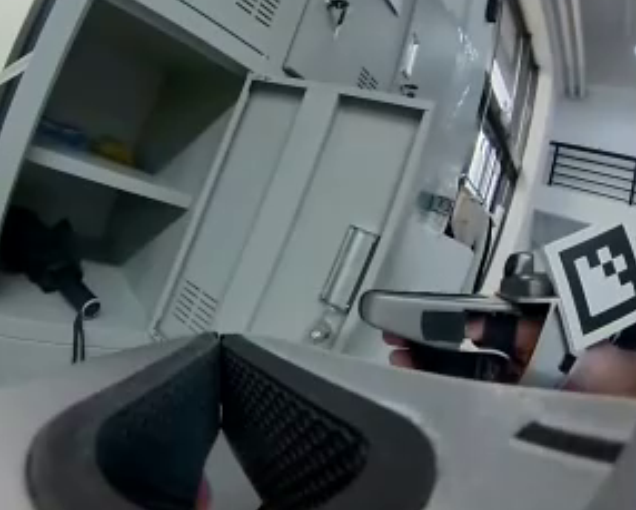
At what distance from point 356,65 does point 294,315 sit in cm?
45.9

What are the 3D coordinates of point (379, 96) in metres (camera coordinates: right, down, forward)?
(0.077, -0.175, 0.365)

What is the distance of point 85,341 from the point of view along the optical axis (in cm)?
39.2

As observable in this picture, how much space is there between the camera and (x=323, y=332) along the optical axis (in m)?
0.388

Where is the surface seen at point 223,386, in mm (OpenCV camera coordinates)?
(-29, 44, 109)

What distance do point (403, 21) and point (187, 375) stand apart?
804 mm

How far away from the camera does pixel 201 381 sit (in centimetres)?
9.7

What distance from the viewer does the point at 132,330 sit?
44.9 cm

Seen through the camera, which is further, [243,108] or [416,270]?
[416,270]

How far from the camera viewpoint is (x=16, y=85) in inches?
23.06

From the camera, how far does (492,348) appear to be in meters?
0.229

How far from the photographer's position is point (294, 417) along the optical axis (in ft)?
0.277

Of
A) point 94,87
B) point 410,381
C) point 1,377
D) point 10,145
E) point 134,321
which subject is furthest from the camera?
point 94,87

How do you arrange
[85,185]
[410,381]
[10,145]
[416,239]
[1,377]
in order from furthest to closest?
[416,239]
[85,185]
[1,377]
[10,145]
[410,381]

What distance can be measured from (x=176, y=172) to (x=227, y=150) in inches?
6.22

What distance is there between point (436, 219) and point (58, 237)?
1072 millimetres

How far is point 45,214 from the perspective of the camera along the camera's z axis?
59.2cm

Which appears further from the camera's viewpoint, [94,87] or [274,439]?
[94,87]

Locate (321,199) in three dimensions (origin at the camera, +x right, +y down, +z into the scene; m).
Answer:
(0.005, -0.065, 0.401)

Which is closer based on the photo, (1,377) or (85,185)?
(1,377)

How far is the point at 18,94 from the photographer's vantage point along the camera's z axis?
221 mm

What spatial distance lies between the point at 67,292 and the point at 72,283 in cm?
1.5

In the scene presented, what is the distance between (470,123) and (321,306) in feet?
3.246
